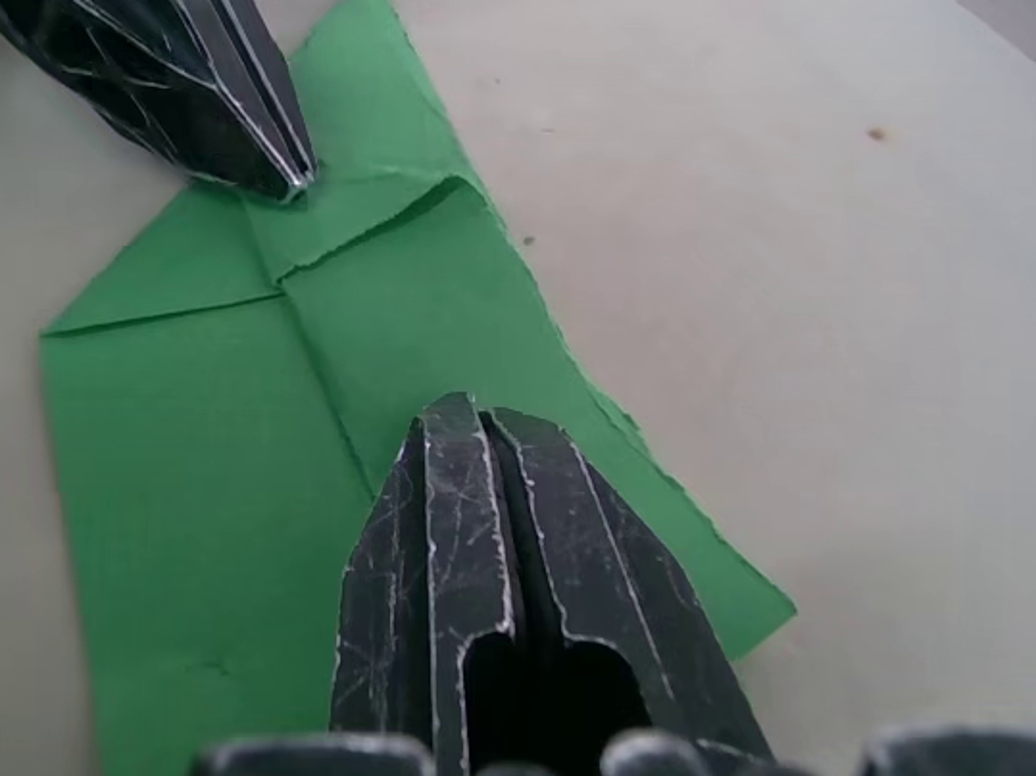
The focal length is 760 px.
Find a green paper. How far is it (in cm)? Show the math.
Position in the image: (241, 375)
Endpoints: (84, 626), (549, 318)
Size in the image = √((549 − 84)² + (626 − 318)²) = 558 px
Actual size ≈ 7.8 cm
Distance = focal length × actual size / size in the image = 760 × 7.8 / 558 = 10.6 cm
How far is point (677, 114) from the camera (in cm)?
16.2
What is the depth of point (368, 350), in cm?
11.3
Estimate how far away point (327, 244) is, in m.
0.125
